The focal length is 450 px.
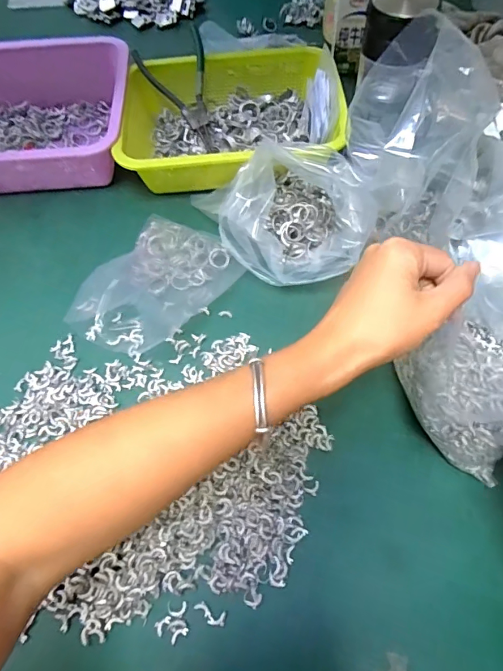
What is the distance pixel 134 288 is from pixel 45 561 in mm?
308

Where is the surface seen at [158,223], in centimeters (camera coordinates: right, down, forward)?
(-10.7, -13.0, 52.0)

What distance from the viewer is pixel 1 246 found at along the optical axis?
53.9 cm

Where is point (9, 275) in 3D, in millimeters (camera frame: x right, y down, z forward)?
(-276, -68, 511)

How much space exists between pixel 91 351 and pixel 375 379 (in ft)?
0.934

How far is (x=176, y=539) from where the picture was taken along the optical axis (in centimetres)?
36.5

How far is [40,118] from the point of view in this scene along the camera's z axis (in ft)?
2.003

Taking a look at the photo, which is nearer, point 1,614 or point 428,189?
point 1,614

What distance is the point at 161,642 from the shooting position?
33.7cm

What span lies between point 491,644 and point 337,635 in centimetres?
10.8

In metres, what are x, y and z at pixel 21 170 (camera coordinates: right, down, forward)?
(-0.276, -0.198, 0.540)

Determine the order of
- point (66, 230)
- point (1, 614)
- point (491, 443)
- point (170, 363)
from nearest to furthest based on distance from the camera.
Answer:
point (1, 614) → point (491, 443) → point (170, 363) → point (66, 230)

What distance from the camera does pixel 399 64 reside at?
417 mm

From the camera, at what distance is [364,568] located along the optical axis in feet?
1.171

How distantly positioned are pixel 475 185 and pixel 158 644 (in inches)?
19.63

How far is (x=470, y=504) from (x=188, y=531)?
0.761 feet

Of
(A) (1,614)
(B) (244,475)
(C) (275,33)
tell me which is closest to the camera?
(A) (1,614)

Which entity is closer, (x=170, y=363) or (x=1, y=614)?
(x=1, y=614)

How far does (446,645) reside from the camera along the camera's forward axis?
1.063 ft

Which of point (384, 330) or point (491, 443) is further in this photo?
point (491, 443)

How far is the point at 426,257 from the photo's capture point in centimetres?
27.2

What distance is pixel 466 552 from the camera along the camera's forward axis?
349 millimetres

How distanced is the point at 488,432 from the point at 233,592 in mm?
228
